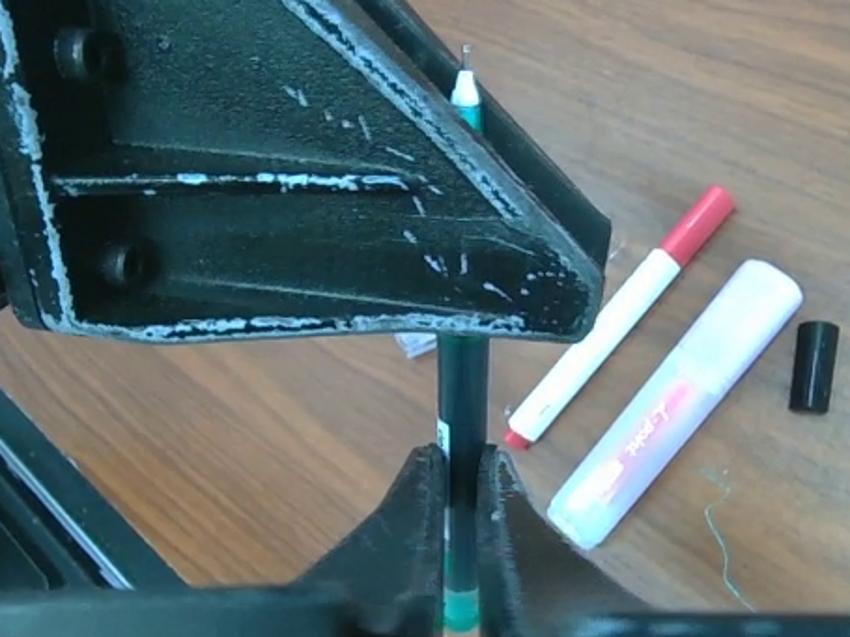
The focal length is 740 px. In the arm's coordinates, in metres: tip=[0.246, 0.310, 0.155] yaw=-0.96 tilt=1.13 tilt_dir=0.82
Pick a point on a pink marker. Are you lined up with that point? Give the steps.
Pink marker: pixel (679, 402)
Spot straight below the gripper: (611, 494)
Offset right in the picture ~ 0.025 m
Offset up in the picture ~ 0.031 m
Picture right, in the arm's axes = (cos(yaw), sin(yaw)) = (cos(-0.96), sin(-0.96)) = (0.574, -0.819)
Picture up, in the arm's axes = (-sin(yaw), cos(yaw)) = (0.819, 0.574)
Move = offset right * picture right + offset up * picture up = 0.025 * (0.574, -0.819) + 0.031 * (0.819, 0.574) = (0.040, -0.003) m
New position = tip + move = (0.246, 0.310) + (0.040, -0.003) = (0.286, 0.307) m
Length of the move = sqrt(0.040**2 + (-0.003)**2) = 0.040 m
Lined up (within 0.02 m)? 0.040 >= 0.02, so no
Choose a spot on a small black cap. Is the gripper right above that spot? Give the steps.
Small black cap: pixel (813, 367)
Spot straight below the gripper: (611, 494)
Offset right in the picture ~ 0.069 m
Offset up in the picture ~ 0.041 m
Picture right, in the arm's axes = (cos(yaw), sin(yaw)) = (cos(-0.96), sin(-0.96)) = (0.574, -0.819)
Picture up, in the arm's axes = (-sin(yaw), cos(yaw)) = (0.819, 0.574)
Move = offset right * picture right + offset up * picture up = 0.069 * (0.574, -0.819) + 0.041 * (0.819, 0.574) = (0.073, -0.033) m
New position = tip + move = (0.246, 0.310) + (0.073, -0.033) = (0.319, 0.277) m
Length of the move = sqrt(0.073**2 + (-0.033)**2) = 0.080 m
Lined up (within 0.02 m)? 0.080 >= 0.02, so no
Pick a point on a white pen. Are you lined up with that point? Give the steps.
White pen: pixel (619, 320)
Spot straight below the gripper: (611, 494)
Offset right in the picture ~ 0.005 m
Offset up in the picture ~ 0.065 m
Picture right, in the arm's axes = (cos(yaw), sin(yaw)) = (cos(-0.96), sin(-0.96)) = (0.574, -0.819)
Picture up, in the arm's axes = (-sin(yaw), cos(yaw)) = (0.819, 0.574)
Move = offset right * picture right + offset up * picture up = 0.005 * (0.574, -0.819) + 0.065 * (0.819, 0.574) = (0.056, 0.033) m
New position = tip + move = (0.246, 0.310) + (0.056, 0.033) = (0.302, 0.343) m
Length of the move = sqrt(0.056**2 + 0.033**2) = 0.065 m
Lined up (within 0.02 m)? 0.065 >= 0.02, so no
